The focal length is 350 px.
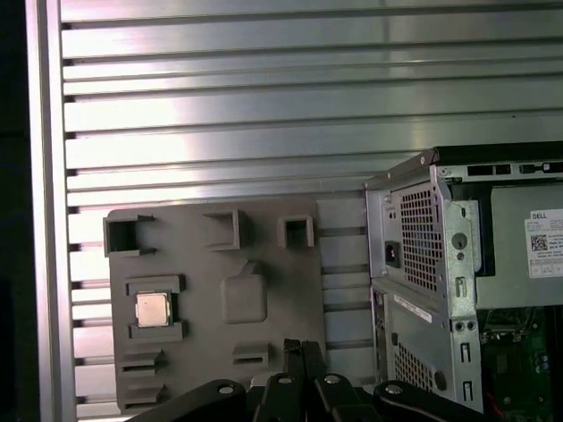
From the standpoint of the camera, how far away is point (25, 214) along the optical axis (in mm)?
1219

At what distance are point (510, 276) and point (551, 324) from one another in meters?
0.208

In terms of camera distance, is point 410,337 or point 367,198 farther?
point 367,198

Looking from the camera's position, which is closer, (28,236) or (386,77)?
(386,77)

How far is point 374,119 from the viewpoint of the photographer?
0.386 meters

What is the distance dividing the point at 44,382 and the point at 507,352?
48.1cm

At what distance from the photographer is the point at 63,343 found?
36.7 centimetres

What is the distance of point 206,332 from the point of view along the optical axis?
36.4 centimetres

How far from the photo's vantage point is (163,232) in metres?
0.369

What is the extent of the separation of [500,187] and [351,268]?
186 millimetres

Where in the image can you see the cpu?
(154, 308)

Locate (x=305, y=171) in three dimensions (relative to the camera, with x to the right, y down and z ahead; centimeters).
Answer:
(2.5, -4.3, 38.1)

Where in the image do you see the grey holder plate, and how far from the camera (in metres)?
[201,273], 0.366 metres

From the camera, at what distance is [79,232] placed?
373mm

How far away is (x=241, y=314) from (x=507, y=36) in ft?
1.371

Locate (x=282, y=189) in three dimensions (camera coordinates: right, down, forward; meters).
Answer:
(0.001, -0.022, 0.380)

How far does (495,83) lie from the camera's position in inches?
15.40

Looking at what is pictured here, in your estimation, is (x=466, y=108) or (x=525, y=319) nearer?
(x=525, y=319)

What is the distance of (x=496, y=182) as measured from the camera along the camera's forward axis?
8.48 inches
